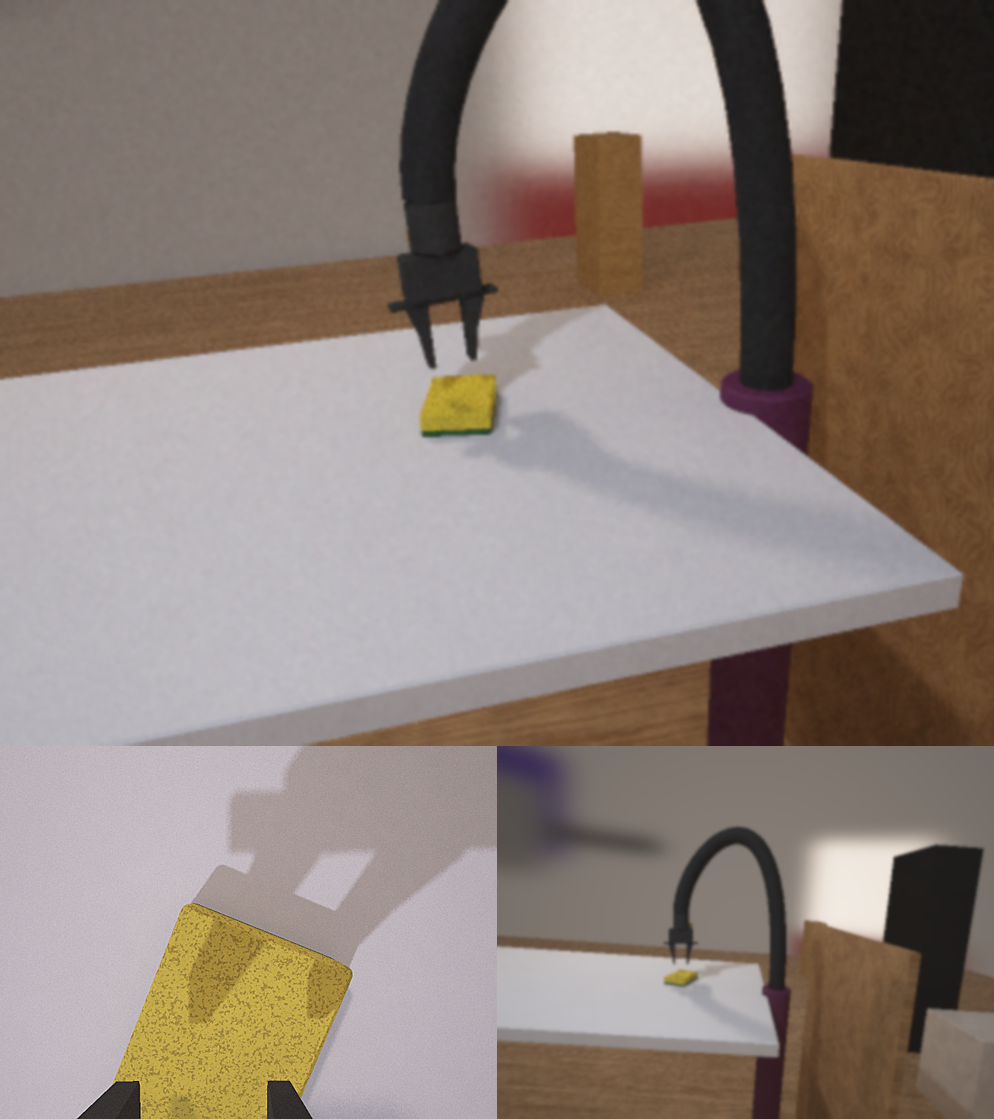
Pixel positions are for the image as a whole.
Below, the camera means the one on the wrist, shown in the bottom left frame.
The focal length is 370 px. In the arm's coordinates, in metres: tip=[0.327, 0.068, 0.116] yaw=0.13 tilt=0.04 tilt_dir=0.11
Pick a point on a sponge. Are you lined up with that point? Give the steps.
Sponge: at (229, 1020)
Going straight down, the gripper lands at: (208, 1060)
Gap right in the picture ~ 0.008 m
Gap up in the picture ~ 0.016 m
Picture right, in the arm's axes = (cos(yaw), sin(yaw)) = (cos(0.13), sin(0.13)) = (0.992, 0.130)
Picture up, in the arm's axes = (-sin(yaw), cos(yaw)) = (-0.130, 0.992)
Move = gap right * picture right + gap up * picture up = 0.008 * (0.992, 0.130) + 0.016 * (-0.130, 0.992) = (0.006, 0.017) m
Target = tip + move = (0.327, 0.068) + (0.006, 0.017) = (0.333, 0.085) m
Distance to move = sqrt(0.006**2 + 0.017**2) = 0.018 m
Lined up (within 0.02 m)? 0.018 < 0.02, so yes
